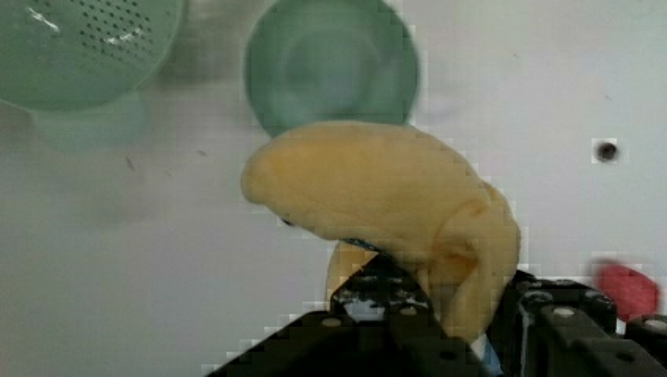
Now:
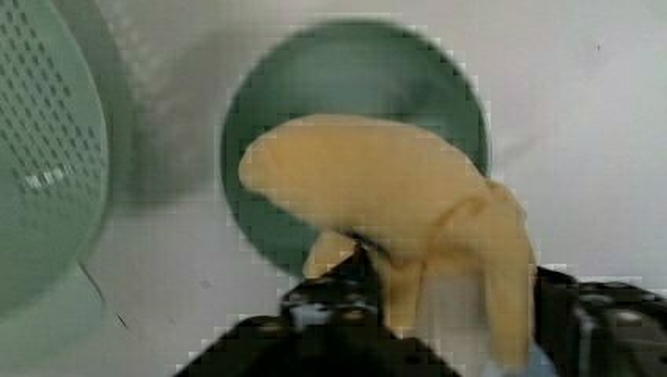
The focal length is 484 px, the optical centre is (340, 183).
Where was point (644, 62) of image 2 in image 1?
[603, 207]
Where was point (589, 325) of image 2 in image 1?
on the gripper
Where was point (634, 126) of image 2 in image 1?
[583, 252]
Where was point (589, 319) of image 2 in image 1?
on the gripper
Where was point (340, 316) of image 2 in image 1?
on the gripper
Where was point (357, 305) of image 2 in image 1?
on the gripper
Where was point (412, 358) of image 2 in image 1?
on the gripper
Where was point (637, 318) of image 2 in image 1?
on the gripper
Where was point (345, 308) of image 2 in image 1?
on the gripper
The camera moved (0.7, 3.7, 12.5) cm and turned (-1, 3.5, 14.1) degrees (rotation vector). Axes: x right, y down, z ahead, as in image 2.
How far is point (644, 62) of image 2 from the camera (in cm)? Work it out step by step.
Match in image 1: (603, 207)
Lens distortion: small
Corrected for the turn = (603, 207) rotated by (1, -3.5, -14.1) degrees = (563, 139)
Disparity in x = 563 − 644 = -81 px
Pixels from centre = 563 − 340 = 223 px
Depth = (focal length × move right − pixels from centre × move ahead) ÷ disparity = (484 × 0.7 − 223 × 12.5) ÷ (-81) = (338.8 − 2787.5) ÷ (-81) = -2448.7 ÷ (-81) = 30.2 cm
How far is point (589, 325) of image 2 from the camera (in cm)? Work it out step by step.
Match in image 1: it moves with the camera, so can't triangulate
Estimated depth ≈ 11.8 cm
